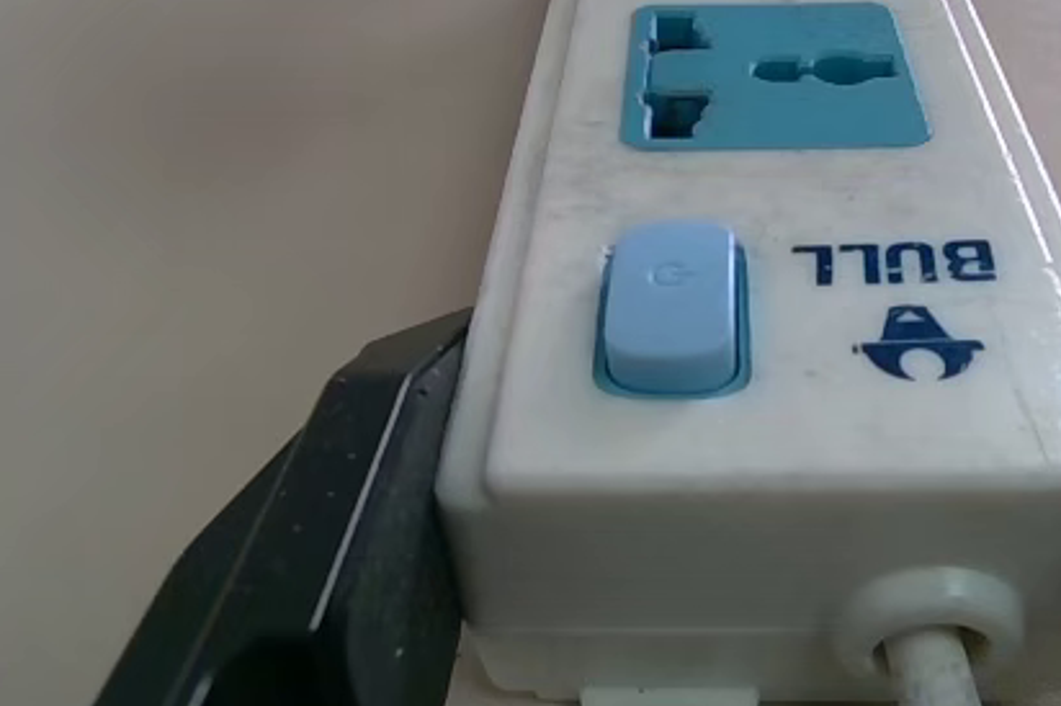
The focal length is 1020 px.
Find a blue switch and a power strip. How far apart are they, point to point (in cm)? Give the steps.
Blue switch: pixel (673, 318), depth ≈ 8.3 cm
Power strip: pixel (799, 408), depth ≈ 8.0 cm
Offset across the image ≈ 1.2 cm
Depth offset = 8.3 - 8.0 = 0.3 cm
Distance = √(offset across the image² + depth offset²) = √(1.2² + 0.3²) = 1.2 cm
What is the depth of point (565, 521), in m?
0.08
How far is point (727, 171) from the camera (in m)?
0.10
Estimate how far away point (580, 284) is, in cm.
9.1
